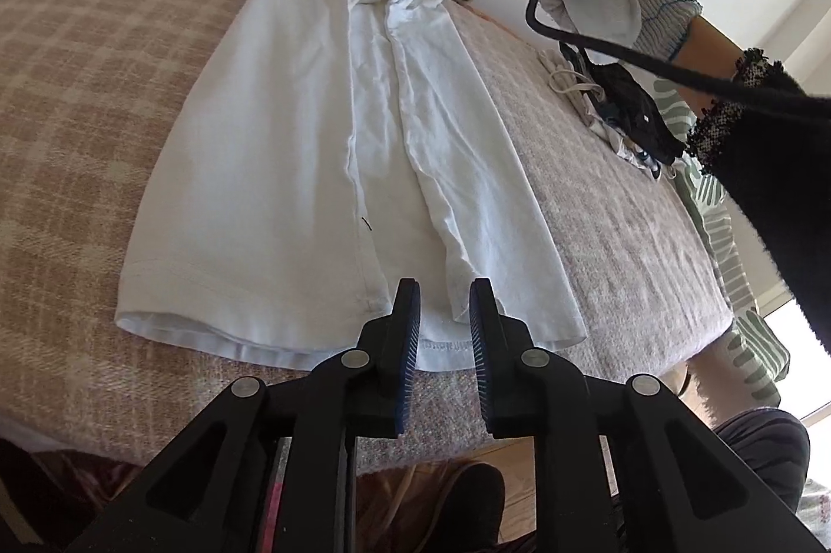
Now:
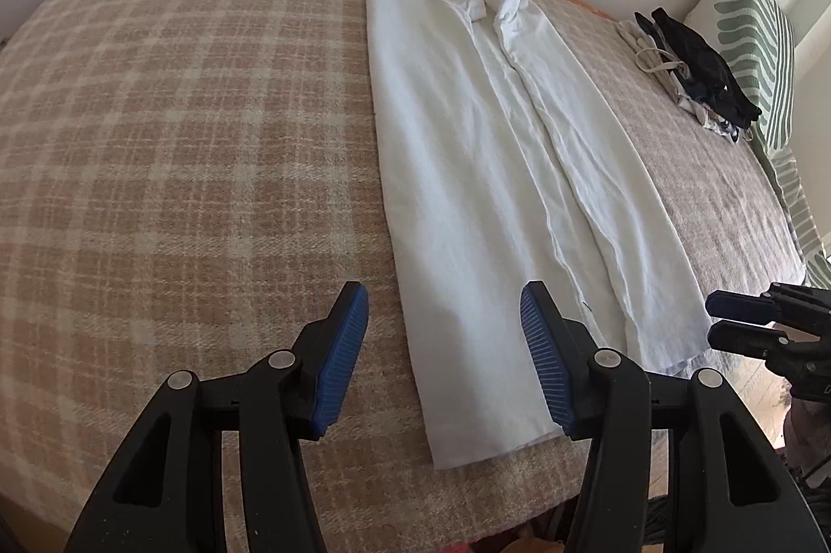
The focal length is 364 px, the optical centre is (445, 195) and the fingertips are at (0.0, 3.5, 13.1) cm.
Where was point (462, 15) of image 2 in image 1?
out of view
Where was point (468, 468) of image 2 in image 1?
[158, 350]
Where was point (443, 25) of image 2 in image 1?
out of view
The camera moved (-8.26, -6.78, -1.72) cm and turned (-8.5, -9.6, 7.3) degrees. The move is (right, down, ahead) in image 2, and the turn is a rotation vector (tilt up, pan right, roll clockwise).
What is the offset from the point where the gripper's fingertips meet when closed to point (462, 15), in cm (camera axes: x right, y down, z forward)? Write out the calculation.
In image 1: out of view, so can't triangulate
Depth by eye ≈ 29.9 cm
Right of the camera ≈ 1.5 cm
Down from the camera ≈ -16.2 cm
Offset = (right, down, depth) − fingertips = (1.5, -16.2, 29.9) − (0.0, 3.5, 13.1) = (1.5, -19.7, 16.8) cm
Would the fingertips close on that exact spot? no
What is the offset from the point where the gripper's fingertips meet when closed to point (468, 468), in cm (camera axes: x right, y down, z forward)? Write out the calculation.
In image 1: (158, 350)
Lens distortion: too large to triangulate
Depth by eye ≈ 12.3 cm
Right of the camera ≈ 1.0 cm
Down from the camera ≈ 11.7 cm
Offset = (right, down, depth) − fingertips = (1.0, 11.7, 12.3) − (0.0, 3.5, 13.1) = (1.0, 8.2, -0.8) cm
Would the fingertips close on that exact spot? no
